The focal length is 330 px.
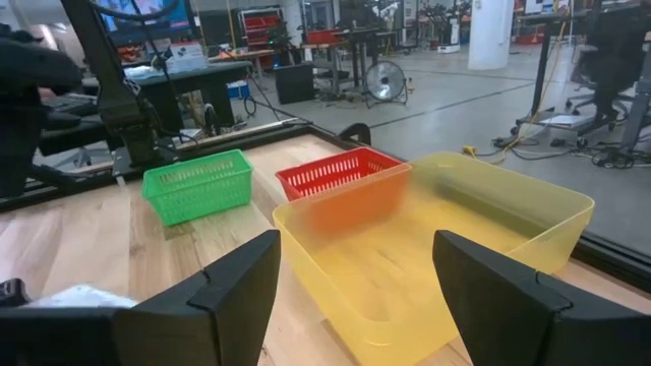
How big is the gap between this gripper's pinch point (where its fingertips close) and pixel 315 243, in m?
0.277

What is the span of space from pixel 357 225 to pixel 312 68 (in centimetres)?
481.2

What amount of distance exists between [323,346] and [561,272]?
235 millimetres

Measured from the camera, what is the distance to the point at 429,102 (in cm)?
416.0

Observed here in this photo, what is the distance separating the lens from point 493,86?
4411 millimetres

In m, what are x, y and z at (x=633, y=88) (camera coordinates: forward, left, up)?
(2.563, -2.400, 0.756)

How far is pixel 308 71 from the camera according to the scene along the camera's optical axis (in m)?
4.833

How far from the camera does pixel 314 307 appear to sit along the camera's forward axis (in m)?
0.304

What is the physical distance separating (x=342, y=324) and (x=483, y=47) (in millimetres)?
5381

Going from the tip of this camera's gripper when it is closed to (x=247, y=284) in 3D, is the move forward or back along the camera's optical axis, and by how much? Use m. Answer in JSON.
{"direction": "back", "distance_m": 0.034}

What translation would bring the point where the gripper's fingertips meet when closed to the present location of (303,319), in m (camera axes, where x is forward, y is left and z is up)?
(0.184, 0.031, -0.101)

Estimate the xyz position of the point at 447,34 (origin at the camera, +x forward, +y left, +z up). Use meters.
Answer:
(4.793, -1.757, 2.211)

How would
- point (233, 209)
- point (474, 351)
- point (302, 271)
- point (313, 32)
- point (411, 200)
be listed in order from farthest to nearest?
point (313, 32) > point (233, 209) > point (411, 200) > point (302, 271) > point (474, 351)

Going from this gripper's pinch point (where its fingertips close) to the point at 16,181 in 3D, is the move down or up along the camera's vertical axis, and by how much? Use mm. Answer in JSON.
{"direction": "up", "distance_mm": 22}

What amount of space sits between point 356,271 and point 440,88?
15.841ft

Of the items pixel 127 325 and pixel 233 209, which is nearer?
pixel 127 325

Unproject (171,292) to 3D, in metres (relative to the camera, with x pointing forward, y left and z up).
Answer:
(0.064, 0.030, -0.021)

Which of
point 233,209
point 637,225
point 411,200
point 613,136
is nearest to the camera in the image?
point 411,200

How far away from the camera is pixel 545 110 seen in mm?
3144

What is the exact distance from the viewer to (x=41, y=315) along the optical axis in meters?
0.035

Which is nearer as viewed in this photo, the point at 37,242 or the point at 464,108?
the point at 37,242

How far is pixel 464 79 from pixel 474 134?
222.2 centimetres

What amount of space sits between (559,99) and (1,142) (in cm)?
396.5

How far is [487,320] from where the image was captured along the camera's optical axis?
7.7 cm

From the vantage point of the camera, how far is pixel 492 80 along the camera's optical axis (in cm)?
465.9

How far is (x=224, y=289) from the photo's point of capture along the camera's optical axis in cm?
6.5

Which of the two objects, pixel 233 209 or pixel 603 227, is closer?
pixel 233 209
